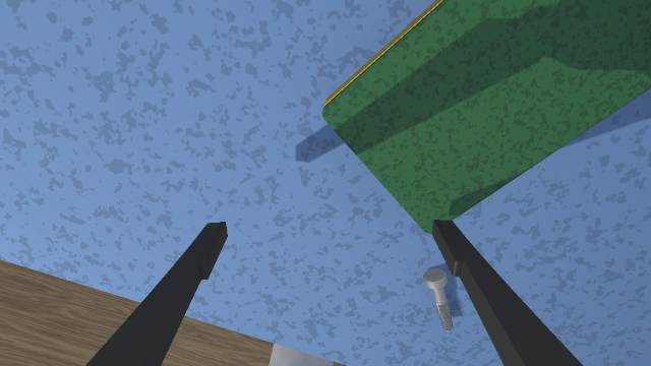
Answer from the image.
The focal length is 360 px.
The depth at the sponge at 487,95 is 0.13 m.
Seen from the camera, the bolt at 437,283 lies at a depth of 0.18 m.
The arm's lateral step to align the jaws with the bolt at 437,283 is 0.05 m to the right.
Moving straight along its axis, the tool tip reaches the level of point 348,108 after 0.01 m.
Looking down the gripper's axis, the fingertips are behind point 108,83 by 0.04 m.
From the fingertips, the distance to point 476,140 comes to 0.07 m.
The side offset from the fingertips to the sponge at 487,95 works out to 0.06 m to the right.
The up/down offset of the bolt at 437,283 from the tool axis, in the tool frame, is 0.04 m down.
